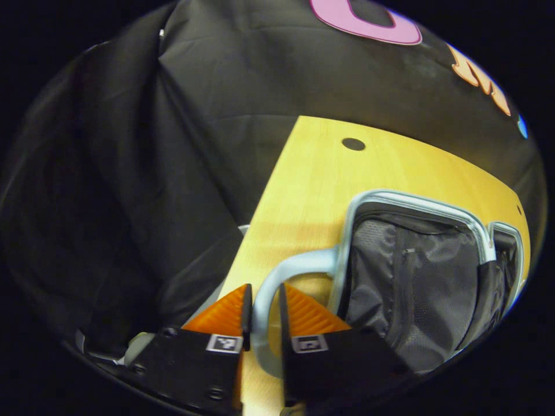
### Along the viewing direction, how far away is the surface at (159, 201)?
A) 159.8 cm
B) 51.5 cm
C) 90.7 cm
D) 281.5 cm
B

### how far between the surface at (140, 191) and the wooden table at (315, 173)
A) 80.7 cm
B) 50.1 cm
B

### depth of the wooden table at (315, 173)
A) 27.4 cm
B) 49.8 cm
A

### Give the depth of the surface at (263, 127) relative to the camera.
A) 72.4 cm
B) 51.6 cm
B

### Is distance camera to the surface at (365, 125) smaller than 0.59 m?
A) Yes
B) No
A

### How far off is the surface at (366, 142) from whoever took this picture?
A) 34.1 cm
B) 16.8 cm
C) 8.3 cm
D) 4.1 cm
A

